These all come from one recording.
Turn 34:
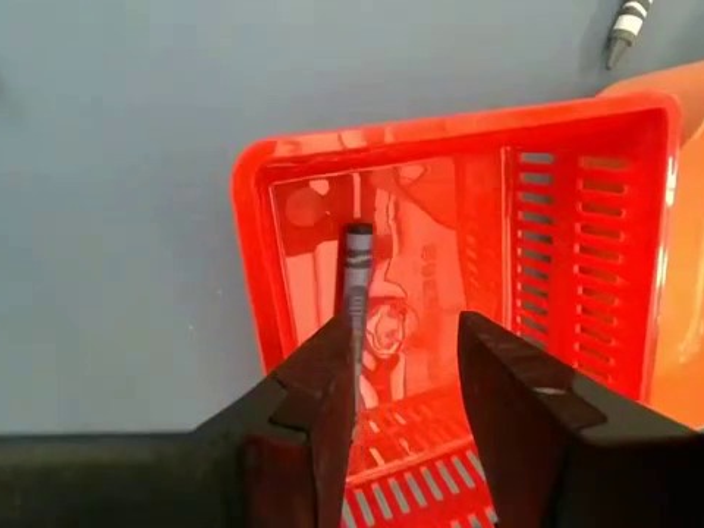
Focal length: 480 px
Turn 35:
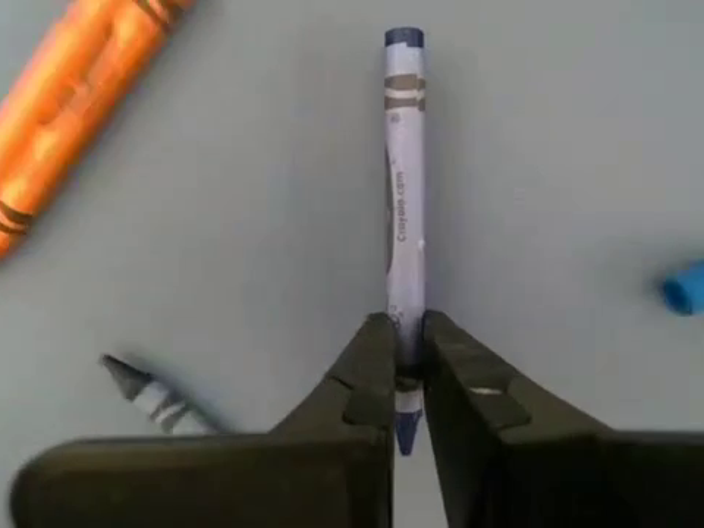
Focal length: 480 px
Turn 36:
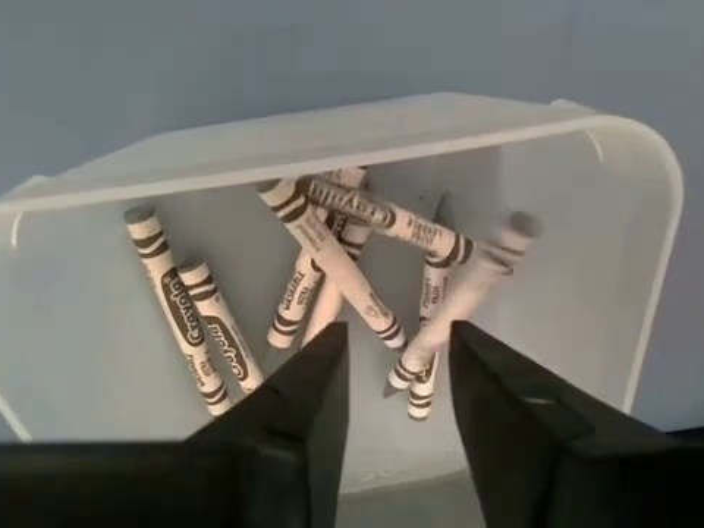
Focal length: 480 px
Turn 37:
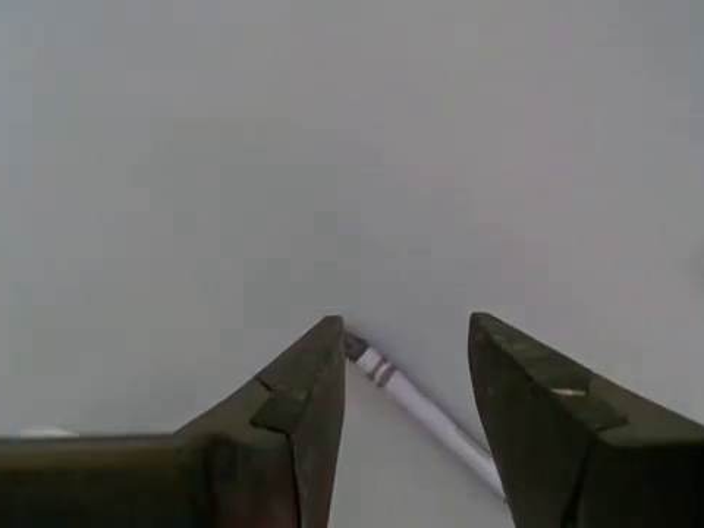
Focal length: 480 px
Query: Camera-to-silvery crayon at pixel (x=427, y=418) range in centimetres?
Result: 15.8
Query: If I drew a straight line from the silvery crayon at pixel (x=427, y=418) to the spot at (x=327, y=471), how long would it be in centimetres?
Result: 8.2
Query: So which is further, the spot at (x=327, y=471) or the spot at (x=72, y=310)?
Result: spot at (x=72, y=310)
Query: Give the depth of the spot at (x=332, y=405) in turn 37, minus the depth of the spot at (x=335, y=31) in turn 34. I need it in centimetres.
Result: -5.9
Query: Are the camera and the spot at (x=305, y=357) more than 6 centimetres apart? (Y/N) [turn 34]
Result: Y
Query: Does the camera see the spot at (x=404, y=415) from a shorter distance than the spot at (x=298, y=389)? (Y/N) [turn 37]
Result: N
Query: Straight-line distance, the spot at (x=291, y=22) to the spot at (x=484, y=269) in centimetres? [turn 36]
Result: 8.6
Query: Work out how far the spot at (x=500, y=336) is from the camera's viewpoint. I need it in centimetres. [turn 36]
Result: 18.6
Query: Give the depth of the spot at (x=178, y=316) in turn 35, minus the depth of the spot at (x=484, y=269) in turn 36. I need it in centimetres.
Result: -2.2
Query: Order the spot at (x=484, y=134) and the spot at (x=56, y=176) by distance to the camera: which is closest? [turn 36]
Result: spot at (x=484, y=134)
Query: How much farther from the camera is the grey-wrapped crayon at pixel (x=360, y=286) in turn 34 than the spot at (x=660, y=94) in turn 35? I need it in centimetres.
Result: 5.5
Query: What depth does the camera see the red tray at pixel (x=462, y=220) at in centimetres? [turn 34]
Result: 17.2
